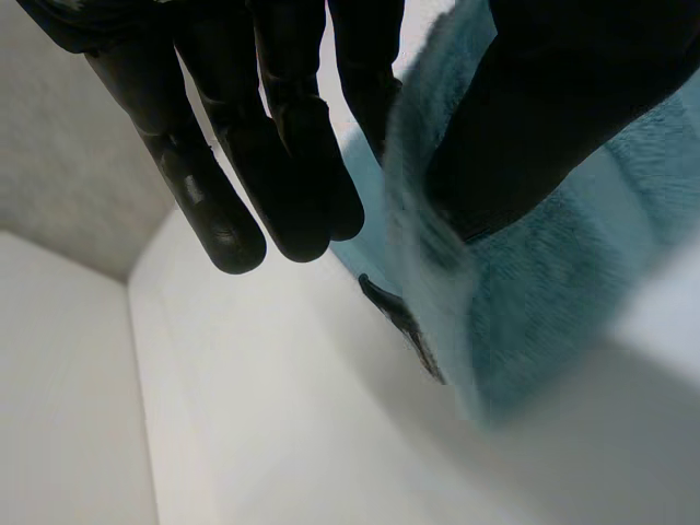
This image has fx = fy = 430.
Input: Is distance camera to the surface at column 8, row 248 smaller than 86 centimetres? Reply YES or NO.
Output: YES
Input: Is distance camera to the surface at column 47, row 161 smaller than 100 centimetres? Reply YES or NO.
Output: YES
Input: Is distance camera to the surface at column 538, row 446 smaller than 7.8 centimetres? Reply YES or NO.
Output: NO
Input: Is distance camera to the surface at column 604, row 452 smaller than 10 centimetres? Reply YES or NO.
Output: NO
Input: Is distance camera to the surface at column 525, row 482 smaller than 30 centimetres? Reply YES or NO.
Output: YES
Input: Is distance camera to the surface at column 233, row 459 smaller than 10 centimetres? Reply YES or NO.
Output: NO
